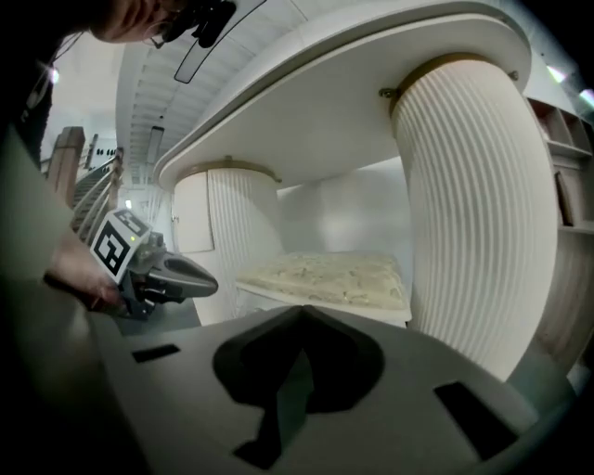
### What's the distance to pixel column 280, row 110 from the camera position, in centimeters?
22.3 centimeters

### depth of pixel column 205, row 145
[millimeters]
267 millimeters

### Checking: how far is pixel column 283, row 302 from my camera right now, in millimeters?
238 millimeters

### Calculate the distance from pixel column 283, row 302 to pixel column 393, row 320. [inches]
7.0 inches

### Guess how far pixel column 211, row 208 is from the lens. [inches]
13.8 inches

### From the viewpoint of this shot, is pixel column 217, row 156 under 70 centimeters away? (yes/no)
yes

